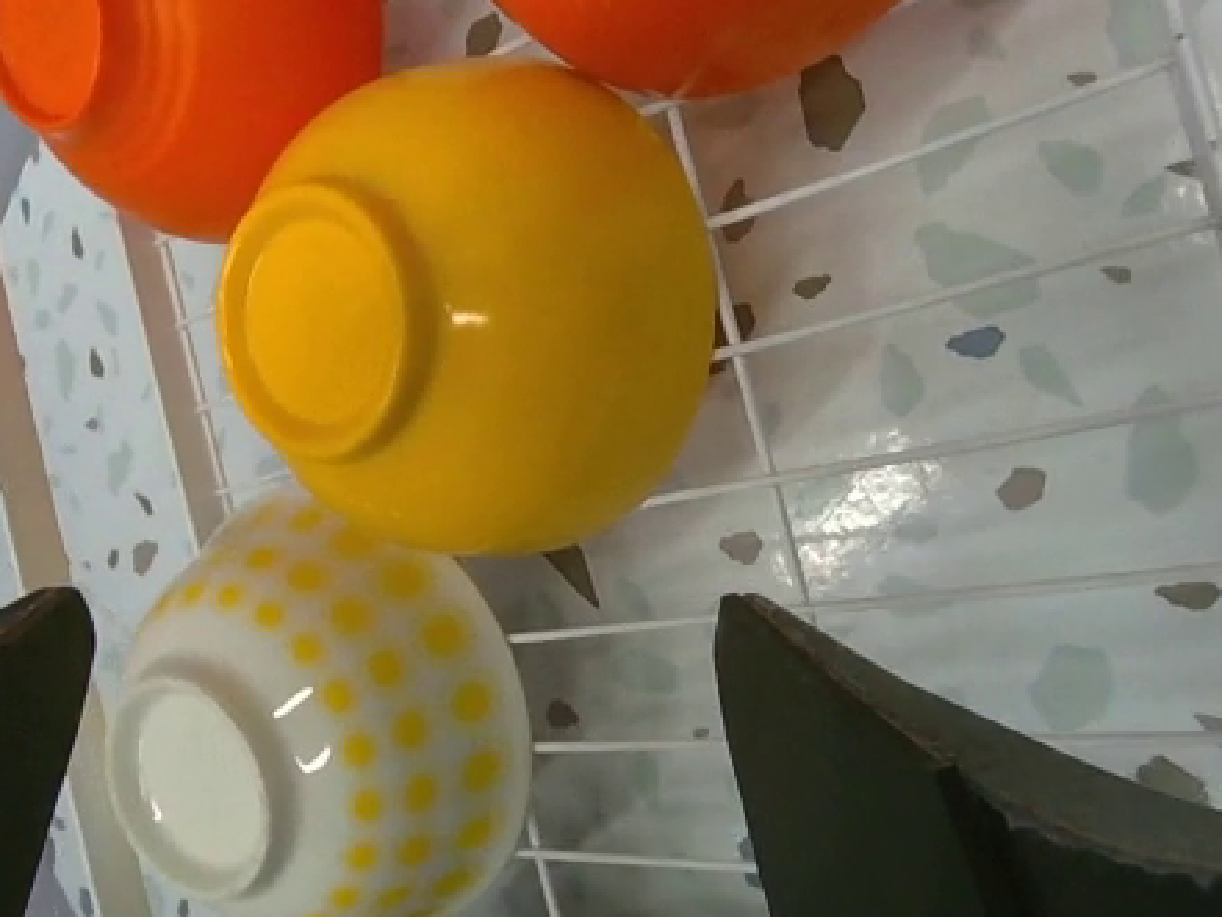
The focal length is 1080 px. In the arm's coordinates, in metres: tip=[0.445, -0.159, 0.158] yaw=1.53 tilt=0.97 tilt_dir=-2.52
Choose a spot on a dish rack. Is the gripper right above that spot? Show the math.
Dish rack: pixel (804, 488)
Where the gripper would land: (816, 476)
Error right in the picture ≈ -0.003 m
Error up in the picture ≈ -0.003 m
Picture right, in the arm's axes = (cos(yaw), sin(yaw)) = (cos(1.53), sin(1.53)) = (0.041, 0.999)
Picture up, in the arm's axes = (-sin(yaw), cos(yaw)) = (-0.999, 0.041)
Move = error right × picture right + error up × picture up = -0.003 × (0.041, 0.999) + (-0.003) × (-0.999, 0.041) = (0.003, -0.003) m
Goal = tip + move = (0.445, -0.159) + (0.003, -0.003) = (0.448, -0.162) m
Length of the move = √(0.003² + (-0.003)²) = 0.004 m
Lined up (within 0.02 m)? 0.004 < 0.02, so yes
